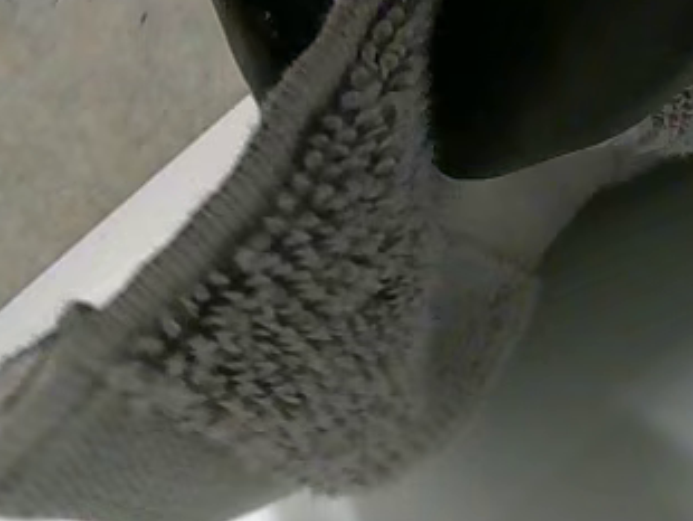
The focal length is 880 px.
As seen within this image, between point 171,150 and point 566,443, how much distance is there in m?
0.55

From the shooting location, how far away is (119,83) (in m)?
0.69

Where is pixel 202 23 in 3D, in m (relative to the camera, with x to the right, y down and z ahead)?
(-0.115, -0.190, 0.694)

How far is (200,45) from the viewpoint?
2.291 feet

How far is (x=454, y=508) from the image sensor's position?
23.6cm

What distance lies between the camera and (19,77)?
2.169ft

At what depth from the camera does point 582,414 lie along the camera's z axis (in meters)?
0.23

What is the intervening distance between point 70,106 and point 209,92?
0.11 m

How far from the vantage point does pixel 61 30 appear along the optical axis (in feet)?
2.17

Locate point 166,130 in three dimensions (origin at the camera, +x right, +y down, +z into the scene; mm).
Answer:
(-146, -106, 710)

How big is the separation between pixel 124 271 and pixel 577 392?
1.326ft

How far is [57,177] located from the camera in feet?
2.27

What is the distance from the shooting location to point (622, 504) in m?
0.20

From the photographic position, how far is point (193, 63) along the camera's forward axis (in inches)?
27.58

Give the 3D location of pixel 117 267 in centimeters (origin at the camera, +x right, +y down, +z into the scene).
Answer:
(-15.5, 0.4, 59.6)

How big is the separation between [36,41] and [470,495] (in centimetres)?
55.0
